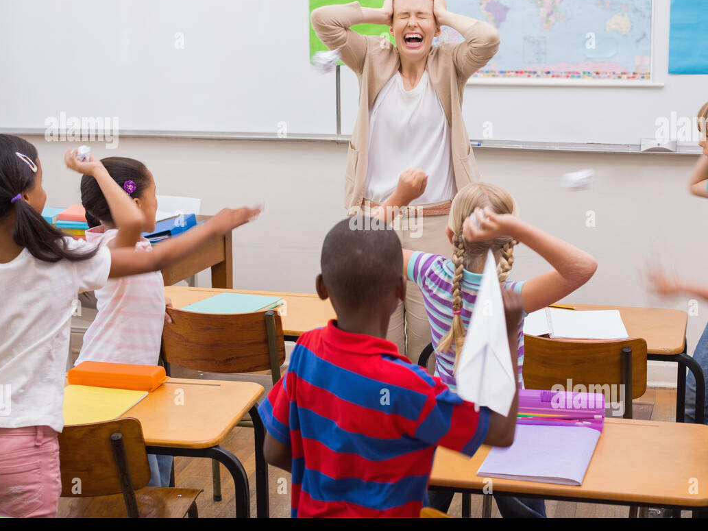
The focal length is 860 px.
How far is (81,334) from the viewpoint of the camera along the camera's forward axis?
4705 millimetres

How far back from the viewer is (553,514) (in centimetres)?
287

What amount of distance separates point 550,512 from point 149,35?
117 inches

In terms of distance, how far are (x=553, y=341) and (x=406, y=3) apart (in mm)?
1265

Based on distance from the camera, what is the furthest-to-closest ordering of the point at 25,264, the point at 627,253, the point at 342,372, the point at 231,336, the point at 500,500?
1. the point at 627,253
2. the point at 231,336
3. the point at 500,500
4. the point at 25,264
5. the point at 342,372

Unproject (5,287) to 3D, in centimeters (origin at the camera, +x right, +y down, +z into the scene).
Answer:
(-66, 4, 166)

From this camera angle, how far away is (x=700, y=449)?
1739 millimetres

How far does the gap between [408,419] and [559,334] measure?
1361mm

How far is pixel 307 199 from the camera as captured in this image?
427 cm

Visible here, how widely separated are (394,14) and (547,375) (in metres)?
1.33

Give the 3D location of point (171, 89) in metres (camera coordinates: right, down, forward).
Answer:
(-0.92, -0.89, 4.36)

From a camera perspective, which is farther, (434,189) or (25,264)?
(434,189)

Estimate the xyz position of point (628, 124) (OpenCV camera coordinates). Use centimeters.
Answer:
(122, -63, 378)

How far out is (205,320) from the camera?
8.33 feet

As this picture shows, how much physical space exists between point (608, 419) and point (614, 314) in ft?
2.73

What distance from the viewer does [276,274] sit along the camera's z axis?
14.5 feet

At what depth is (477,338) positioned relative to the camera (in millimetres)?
1143

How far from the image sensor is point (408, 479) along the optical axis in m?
1.29

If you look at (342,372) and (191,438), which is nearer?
(342,372)

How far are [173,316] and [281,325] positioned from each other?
0.32 meters

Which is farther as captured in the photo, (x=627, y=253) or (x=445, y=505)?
(x=627, y=253)

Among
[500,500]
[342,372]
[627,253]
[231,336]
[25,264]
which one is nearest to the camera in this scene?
[342,372]

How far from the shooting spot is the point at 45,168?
15.3 ft
